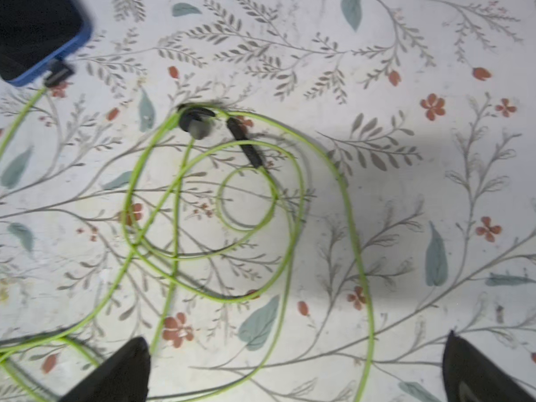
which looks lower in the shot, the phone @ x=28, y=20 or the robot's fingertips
the robot's fingertips

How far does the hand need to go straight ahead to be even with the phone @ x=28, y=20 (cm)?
roughly 18.2 centimetres

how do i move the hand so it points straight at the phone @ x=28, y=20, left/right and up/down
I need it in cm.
20.2 centimetres left, then 9.2 centimetres up

